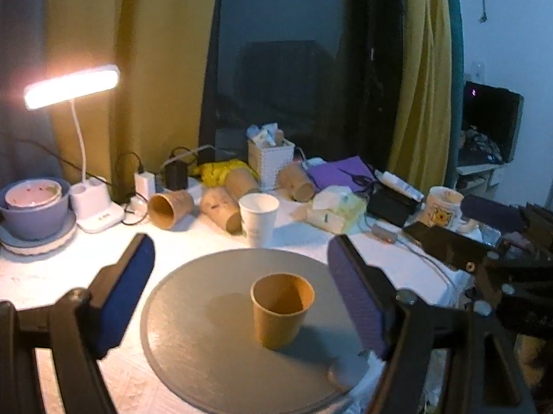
[INFO] Distance (the plain tan paper cup at pixel [283, 298], the brown paper cup at pixel [169, 206]): 13 inches
[INFO] the brown paper cup at pixel [169, 206] - width: 4 inches
[INFO] nearer to lens (the brown paper cup at pixel [169, 206] / the plain tan paper cup at pixel [283, 298]): The plain tan paper cup
